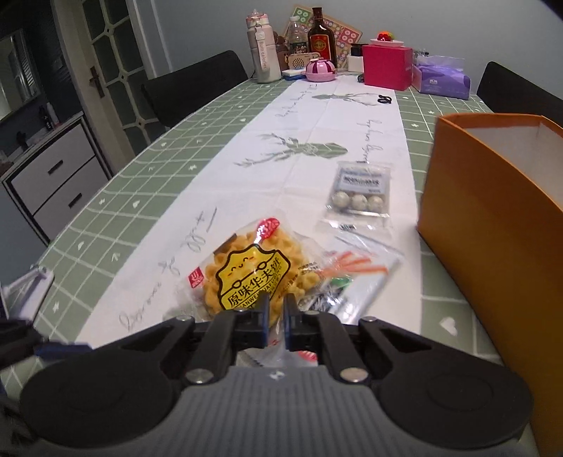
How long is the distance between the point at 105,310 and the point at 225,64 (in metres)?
0.880

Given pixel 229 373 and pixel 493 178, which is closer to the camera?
pixel 229 373

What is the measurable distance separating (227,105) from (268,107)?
0.131 m

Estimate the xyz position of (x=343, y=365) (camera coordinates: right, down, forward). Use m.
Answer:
(0.017, 0.033, 0.061)

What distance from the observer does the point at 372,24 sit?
654 millimetres

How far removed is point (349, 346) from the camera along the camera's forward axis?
0.233 ft

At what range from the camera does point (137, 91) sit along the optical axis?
4.155ft

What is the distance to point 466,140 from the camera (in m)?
0.132

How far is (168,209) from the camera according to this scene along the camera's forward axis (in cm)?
31.9

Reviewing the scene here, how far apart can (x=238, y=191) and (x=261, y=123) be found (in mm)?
225

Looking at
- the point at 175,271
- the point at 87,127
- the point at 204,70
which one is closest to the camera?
the point at 175,271

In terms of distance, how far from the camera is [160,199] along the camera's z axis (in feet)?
1.115

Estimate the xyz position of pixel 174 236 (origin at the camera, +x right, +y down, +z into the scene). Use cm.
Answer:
(-11.5, -0.1, 27.8)

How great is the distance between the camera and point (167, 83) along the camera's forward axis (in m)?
0.630

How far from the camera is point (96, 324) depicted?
0.678 feet

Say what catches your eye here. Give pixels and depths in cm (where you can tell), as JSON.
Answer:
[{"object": "pink box", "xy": [387, 66], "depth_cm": 53.2}, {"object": "clear waffle bag", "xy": [252, 277]}, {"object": "open orange box", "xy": [493, 225], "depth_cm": 12.8}, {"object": "purple tissue pack", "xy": [443, 79], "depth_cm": 48.4}, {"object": "pink bowl", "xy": [318, 70], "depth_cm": 63.7}]

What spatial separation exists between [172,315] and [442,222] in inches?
9.39

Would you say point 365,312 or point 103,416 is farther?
point 365,312
